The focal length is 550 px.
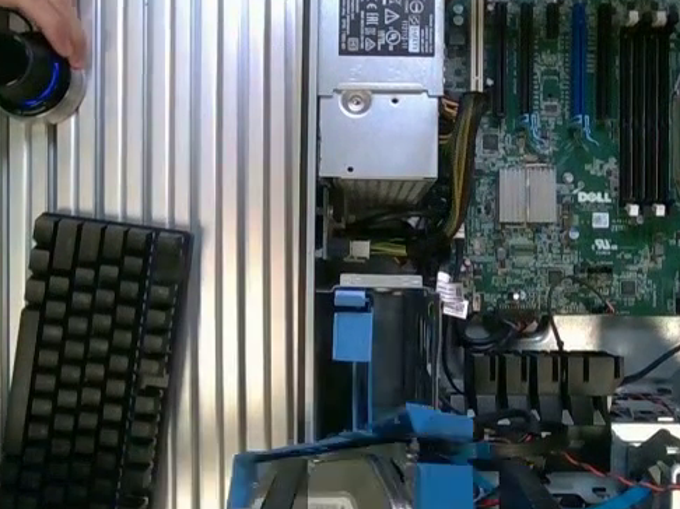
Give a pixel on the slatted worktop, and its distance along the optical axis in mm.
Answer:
(237, 129), 458 mm

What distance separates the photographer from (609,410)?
1.126 feet

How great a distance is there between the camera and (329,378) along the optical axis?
0.326m

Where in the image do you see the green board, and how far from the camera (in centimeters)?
[612,129], 41.8 centimeters

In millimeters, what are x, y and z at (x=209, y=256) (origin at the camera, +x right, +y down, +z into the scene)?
(-107, 2, 458)

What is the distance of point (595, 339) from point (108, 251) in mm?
386

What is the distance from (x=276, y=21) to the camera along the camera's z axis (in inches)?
17.96

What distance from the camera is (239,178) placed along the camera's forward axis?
1.500 ft

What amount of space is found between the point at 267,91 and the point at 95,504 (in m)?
0.351

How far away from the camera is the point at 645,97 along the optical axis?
1.362 ft

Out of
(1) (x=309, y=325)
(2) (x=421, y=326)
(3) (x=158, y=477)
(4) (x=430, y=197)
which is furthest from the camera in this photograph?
(3) (x=158, y=477)

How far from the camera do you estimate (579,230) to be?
0.419m

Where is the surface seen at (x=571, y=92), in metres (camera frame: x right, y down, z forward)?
(0.180, -0.126, 0.420)

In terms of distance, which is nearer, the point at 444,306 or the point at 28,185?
the point at 444,306

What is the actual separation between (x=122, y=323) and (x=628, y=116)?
0.420m

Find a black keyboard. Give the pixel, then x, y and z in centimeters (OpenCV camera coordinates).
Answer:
(88, 379), at (-19.2, 9.6, 42.5)

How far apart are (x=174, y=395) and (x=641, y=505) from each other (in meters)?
0.345

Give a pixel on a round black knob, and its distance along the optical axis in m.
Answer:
(24, 69), 0.403 m

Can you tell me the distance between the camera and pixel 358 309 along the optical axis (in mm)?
293

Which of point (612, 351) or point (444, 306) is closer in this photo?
point (444, 306)

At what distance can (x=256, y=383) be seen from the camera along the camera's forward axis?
457 millimetres

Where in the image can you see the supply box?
(381, 42)
